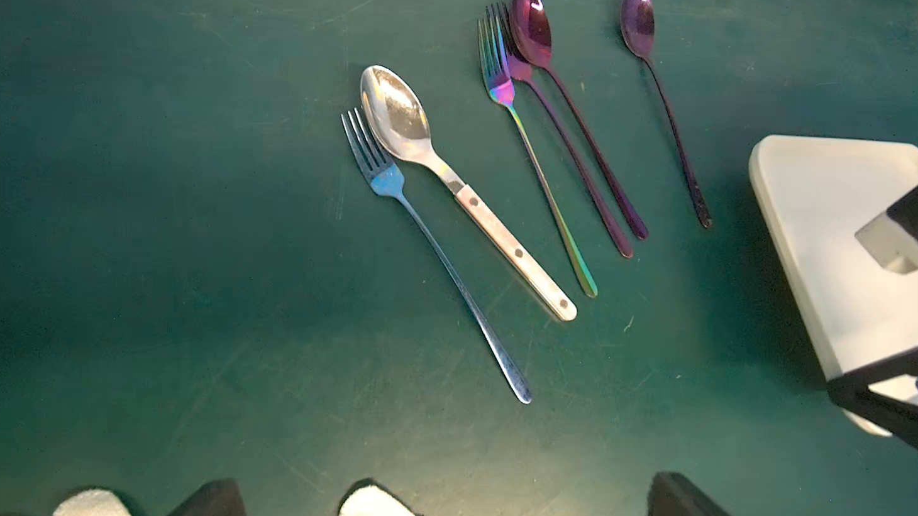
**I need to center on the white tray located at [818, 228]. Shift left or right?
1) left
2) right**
2

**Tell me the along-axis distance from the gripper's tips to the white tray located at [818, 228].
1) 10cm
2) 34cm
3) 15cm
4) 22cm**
4

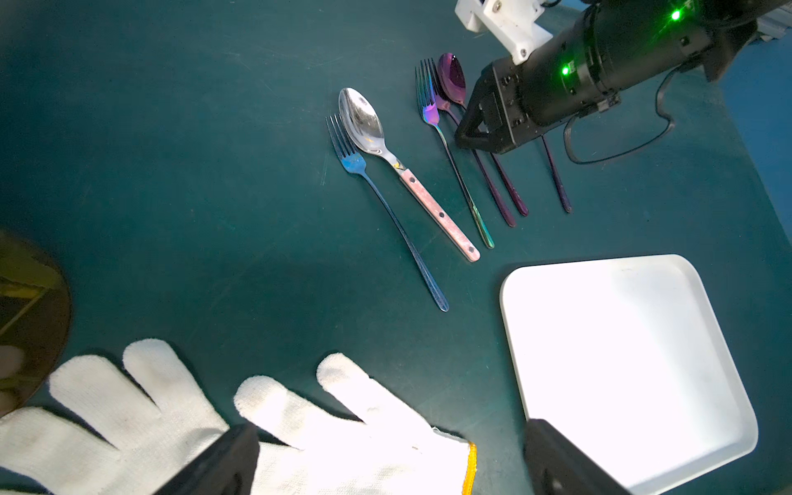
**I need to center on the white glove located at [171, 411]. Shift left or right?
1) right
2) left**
2

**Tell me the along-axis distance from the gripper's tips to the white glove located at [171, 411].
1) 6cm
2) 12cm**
1

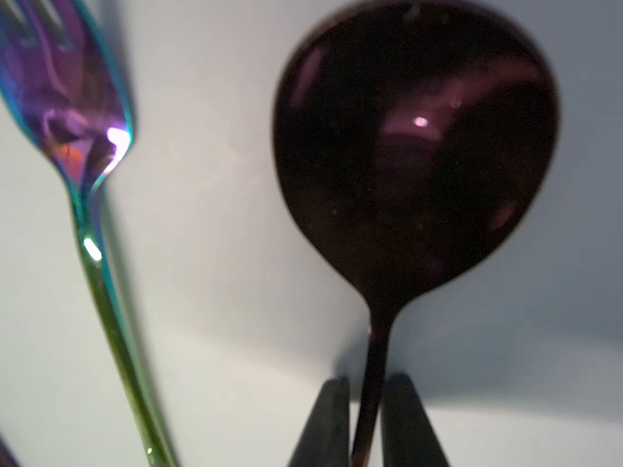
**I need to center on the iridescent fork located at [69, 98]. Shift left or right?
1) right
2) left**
2

